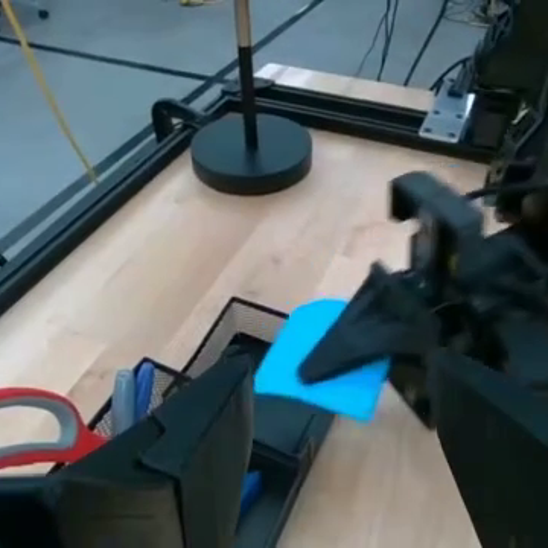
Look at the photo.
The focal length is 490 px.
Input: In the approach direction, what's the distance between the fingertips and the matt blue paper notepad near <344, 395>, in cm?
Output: 13.6 cm ahead.
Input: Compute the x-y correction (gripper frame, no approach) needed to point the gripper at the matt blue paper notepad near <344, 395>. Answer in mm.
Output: It's 17 mm to the right and 96 mm down.
